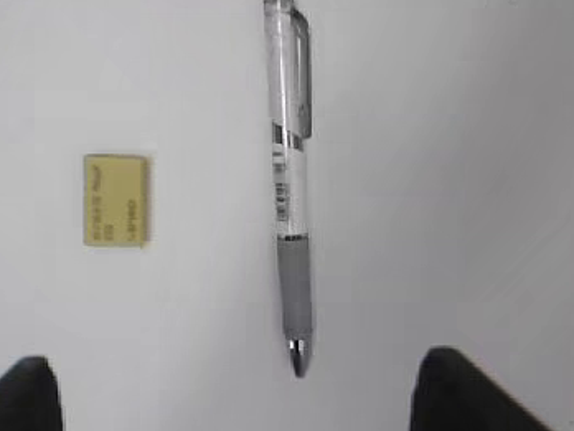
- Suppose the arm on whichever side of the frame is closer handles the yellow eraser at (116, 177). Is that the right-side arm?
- No.
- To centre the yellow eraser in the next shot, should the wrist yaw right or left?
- Left.
